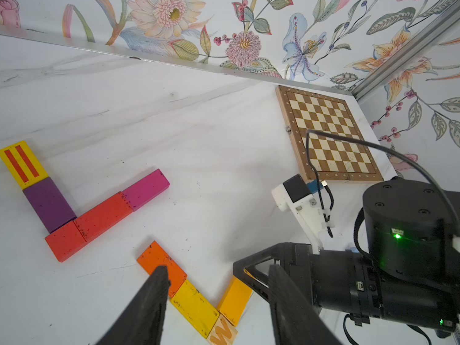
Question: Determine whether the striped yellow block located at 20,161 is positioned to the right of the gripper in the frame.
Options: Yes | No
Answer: No

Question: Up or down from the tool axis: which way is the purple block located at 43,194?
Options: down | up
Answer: down

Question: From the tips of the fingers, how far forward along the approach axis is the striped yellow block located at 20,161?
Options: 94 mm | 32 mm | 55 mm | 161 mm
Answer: 161 mm

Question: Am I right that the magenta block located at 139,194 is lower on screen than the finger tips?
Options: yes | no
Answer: no

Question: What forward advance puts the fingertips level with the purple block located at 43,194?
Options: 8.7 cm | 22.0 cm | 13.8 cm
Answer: 13.8 cm

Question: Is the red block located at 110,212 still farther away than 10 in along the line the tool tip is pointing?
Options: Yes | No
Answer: No

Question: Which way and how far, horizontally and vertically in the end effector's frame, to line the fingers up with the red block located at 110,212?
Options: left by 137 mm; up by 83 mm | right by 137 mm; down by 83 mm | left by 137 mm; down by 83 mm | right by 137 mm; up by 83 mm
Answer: left by 137 mm; down by 83 mm

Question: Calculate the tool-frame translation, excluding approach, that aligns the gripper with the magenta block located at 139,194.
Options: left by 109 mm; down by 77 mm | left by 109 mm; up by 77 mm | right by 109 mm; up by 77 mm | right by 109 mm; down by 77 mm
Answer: left by 109 mm; down by 77 mm

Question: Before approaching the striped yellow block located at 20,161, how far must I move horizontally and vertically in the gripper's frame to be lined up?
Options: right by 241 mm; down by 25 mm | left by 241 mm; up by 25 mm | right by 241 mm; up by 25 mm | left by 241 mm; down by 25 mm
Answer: left by 241 mm; down by 25 mm

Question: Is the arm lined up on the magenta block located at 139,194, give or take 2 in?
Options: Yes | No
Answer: No

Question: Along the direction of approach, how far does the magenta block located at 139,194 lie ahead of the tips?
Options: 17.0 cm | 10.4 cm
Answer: 17.0 cm

